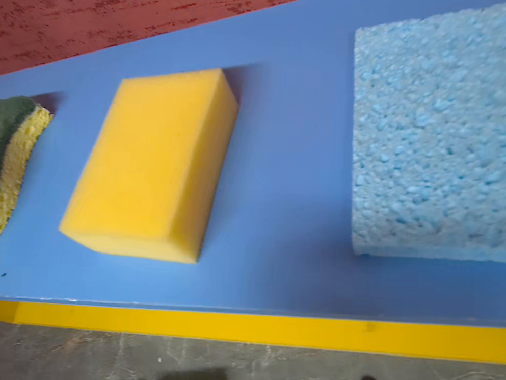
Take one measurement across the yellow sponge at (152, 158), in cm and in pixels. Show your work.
Actual size: about 7.3 cm
Opposite edges: (95, 143), (219, 177)
Size in pixels = sqrt((219 - 95)^2 + (177 - 143)^2) = 129 px
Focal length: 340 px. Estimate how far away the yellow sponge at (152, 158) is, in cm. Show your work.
Depth = focal length * actual size / size in pixels = 340 * 7.3 / 129 = 19.2 cm
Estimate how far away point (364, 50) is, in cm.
18.6
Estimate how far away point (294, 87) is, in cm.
20.7
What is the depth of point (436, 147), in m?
0.152
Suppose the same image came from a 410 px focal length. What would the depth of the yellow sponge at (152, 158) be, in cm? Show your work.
Depth = focal length * actual size / size in pixels = 410 * 7.3 / 129 = 23.2 cm
